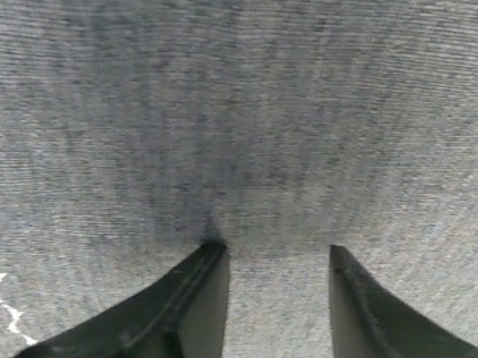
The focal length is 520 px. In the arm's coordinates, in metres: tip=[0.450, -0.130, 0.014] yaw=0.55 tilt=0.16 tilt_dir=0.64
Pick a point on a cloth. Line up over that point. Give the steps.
Cloth: at (439, 74)
Going straight down, the gripper lands at: (274, 248)
Error right in the image: about 0.036 m
Error up in the image: about 0.059 m
Image right, in the arm's axes = (cos(yaw), sin(yaw)) = (cos(0.55), sin(0.55)) = (0.853, 0.523)
Image up, in the arm's axes = (-sin(yaw), cos(yaw)) = (-0.523, 0.853)
Move = error right * image right + error up * image up = 0.036 * (0.853, 0.523) + 0.059 * (-0.523, 0.853) = (0.000, 0.069) m
New position = tip + move = (0.450, -0.130) + (0.000, 0.069) = (0.450, -0.061) m
Length of the move = sqrt(0.000^2 + 0.069^2) = 0.069 m
Lined up to begin with (within 0.02 m)? 0.069 >= 0.02, so no
